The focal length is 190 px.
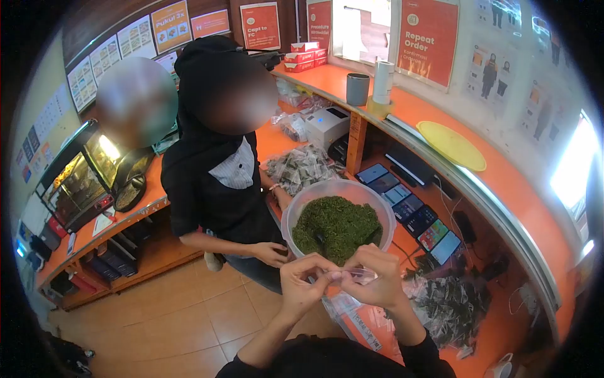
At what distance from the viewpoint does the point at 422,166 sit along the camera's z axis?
2.626 feet

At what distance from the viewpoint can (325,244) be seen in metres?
0.477

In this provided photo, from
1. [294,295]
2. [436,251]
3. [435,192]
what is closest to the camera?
[294,295]

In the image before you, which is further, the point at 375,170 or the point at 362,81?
the point at 375,170

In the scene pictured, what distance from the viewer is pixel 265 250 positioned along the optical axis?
585mm

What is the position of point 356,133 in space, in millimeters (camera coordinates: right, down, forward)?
(194, -235, 691)

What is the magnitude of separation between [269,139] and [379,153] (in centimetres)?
91.0

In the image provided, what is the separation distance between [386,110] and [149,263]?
2.163 metres

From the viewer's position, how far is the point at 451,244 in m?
0.566

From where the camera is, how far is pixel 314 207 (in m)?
0.540

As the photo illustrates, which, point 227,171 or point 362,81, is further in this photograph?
point 362,81

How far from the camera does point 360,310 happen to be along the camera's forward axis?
19.07 inches

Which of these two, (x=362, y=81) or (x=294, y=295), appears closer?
(x=294, y=295)

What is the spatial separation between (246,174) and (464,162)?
0.620 meters

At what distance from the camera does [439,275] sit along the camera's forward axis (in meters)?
0.490

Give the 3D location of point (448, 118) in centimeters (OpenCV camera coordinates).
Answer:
(124.0, -66.8, 123.4)

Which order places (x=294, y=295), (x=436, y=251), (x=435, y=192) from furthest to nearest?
(x=435, y=192) > (x=436, y=251) > (x=294, y=295)

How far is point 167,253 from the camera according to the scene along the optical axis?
1.359 meters

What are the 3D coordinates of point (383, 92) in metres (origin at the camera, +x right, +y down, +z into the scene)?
(0.251, -0.332, 0.527)

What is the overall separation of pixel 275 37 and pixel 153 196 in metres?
1.546

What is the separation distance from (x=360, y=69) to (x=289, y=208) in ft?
3.660

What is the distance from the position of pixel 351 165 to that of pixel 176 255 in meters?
1.610

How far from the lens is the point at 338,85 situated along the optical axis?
1.197 metres
